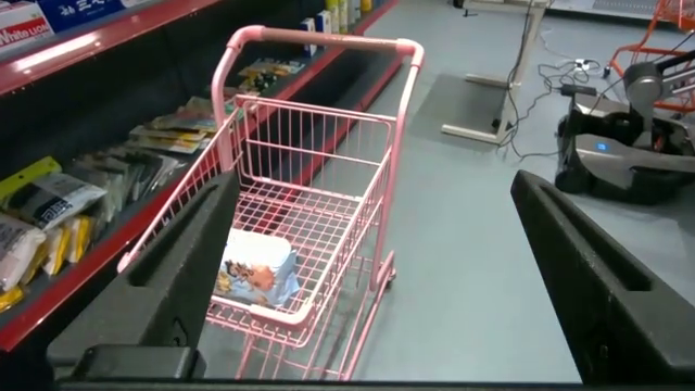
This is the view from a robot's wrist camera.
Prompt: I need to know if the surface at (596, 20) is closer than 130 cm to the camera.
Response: nope

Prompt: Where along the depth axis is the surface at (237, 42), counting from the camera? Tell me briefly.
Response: Roughly 81 cm.

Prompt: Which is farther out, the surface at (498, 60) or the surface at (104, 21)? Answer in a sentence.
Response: The surface at (498, 60) is further.

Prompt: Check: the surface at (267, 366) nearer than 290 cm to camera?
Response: yep

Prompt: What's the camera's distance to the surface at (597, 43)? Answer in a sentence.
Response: The depth is 277 cm.

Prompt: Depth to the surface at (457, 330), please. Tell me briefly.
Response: About 121 cm.

